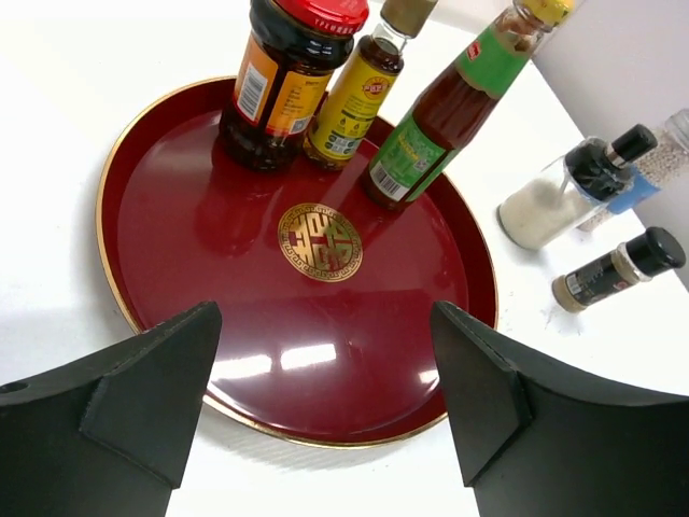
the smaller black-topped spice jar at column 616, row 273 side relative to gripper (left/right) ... Right.
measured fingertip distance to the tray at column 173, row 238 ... 6.3 inches.
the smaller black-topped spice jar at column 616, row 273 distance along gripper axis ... 5.9 inches.
